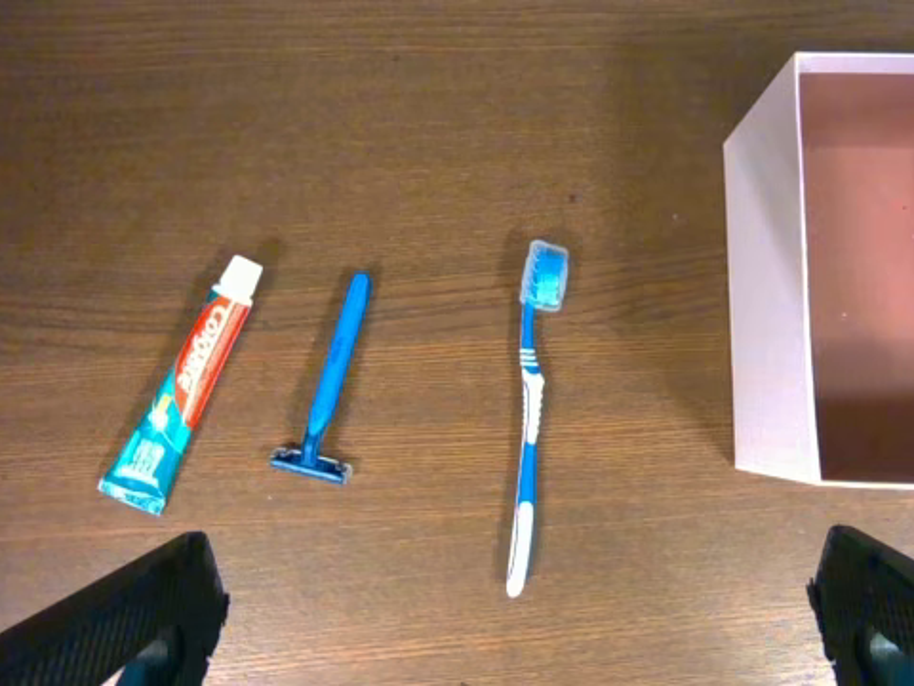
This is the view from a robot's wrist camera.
**Poking the toothpaste tube so it moves away from the image's vertical centre line: right or left side?**
Right.

**To drag the toothpaste tube toward the centre of the photo, which way should it be pulled, right or left?**
Right.

